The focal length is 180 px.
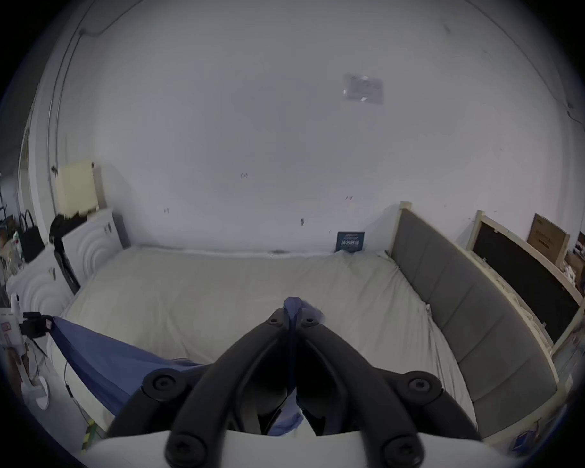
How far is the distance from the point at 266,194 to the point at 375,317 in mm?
847

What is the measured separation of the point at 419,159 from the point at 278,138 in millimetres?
848

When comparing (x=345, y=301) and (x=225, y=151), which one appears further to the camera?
(x=225, y=151)

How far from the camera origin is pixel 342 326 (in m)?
0.59

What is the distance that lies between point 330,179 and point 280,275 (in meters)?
0.59

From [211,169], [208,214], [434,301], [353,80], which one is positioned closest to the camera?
[434,301]

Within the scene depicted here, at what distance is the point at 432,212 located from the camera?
3.271ft

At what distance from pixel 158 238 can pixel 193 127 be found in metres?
0.90

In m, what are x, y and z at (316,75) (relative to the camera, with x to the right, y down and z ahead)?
(0.124, -0.860, 0.731)

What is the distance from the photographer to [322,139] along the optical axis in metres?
0.89

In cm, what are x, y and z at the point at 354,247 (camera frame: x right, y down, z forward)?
(40.0, 8.5, 112.9)

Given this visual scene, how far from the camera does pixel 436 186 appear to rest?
92.3 cm

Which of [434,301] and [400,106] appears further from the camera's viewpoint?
[400,106]

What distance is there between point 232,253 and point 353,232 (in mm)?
765

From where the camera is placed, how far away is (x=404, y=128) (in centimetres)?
80.9

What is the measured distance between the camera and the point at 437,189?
0.93 meters

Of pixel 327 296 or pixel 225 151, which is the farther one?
pixel 225 151

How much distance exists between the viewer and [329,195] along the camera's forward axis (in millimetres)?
1018

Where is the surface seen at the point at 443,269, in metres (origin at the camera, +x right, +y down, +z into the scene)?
(0.575, 0.136, 0.527)

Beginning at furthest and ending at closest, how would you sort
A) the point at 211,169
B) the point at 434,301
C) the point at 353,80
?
1. the point at 211,169
2. the point at 353,80
3. the point at 434,301

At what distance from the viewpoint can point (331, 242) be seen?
113.9 centimetres

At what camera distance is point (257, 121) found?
86.8 cm

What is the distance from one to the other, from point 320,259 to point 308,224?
0.23 meters
